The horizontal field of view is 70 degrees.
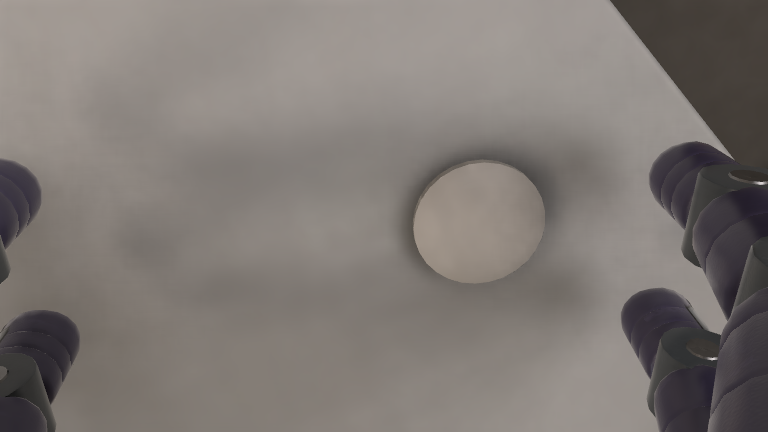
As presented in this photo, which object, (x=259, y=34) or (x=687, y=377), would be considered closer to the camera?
(x=687, y=377)

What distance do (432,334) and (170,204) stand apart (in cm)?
10.1

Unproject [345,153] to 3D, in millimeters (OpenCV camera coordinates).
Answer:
(-12, -19, 172)

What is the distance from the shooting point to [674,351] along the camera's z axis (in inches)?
5.28

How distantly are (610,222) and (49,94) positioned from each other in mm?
179

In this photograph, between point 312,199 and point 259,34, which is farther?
point 312,199

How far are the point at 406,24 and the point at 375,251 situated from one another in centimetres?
7.3

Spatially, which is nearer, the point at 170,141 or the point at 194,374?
the point at 170,141

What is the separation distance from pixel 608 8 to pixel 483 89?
4.1 cm

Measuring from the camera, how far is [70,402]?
20.5 cm

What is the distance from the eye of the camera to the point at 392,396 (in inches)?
8.32

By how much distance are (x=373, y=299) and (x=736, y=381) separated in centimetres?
13.6

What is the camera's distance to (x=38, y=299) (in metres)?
0.19

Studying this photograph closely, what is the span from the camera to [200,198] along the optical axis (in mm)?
176

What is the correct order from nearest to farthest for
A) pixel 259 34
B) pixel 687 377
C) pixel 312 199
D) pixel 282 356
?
pixel 687 377
pixel 259 34
pixel 312 199
pixel 282 356

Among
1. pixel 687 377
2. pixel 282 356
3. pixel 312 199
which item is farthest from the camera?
pixel 282 356

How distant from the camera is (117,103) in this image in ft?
0.54

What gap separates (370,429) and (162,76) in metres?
0.15

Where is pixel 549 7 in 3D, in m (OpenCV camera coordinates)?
(0.047, -0.060, 0.158)

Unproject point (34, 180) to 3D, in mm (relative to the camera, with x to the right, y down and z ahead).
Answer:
(-87, -9, 139)

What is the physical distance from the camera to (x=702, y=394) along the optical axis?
0.12 m

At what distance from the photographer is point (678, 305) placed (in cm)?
15.4

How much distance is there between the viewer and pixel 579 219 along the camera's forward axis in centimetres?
18.5
